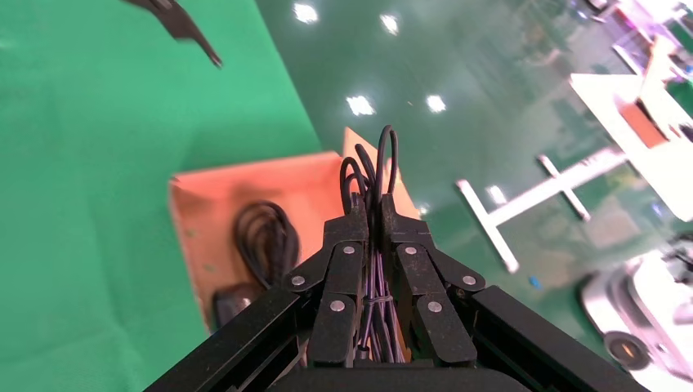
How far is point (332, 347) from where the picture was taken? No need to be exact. 3 in.
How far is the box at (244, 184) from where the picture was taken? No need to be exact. 14 in.
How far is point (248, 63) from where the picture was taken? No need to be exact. 19 in.
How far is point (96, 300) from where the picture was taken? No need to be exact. 11 in.
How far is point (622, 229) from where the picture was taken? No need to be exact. 104 in.
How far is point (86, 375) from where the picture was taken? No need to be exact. 10 in.
